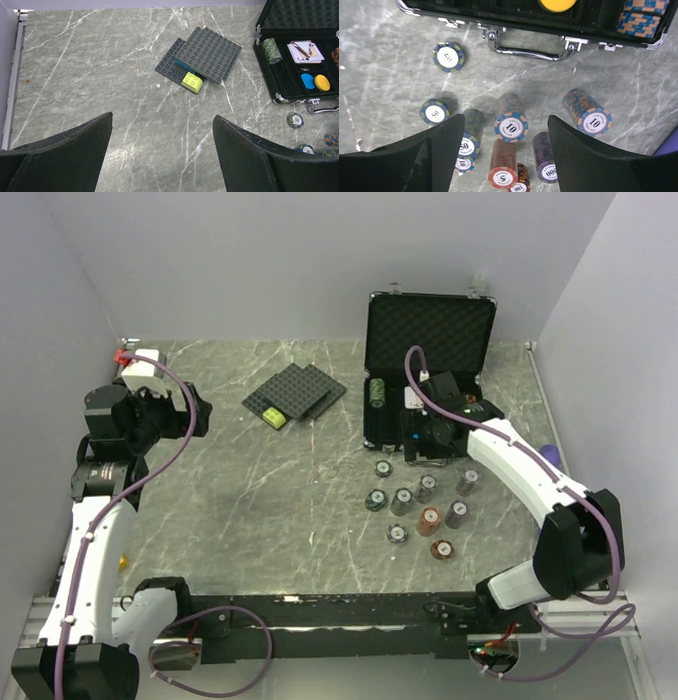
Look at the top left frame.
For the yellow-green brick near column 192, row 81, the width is 2.0 inches.
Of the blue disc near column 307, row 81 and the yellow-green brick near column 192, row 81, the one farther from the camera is the blue disc.
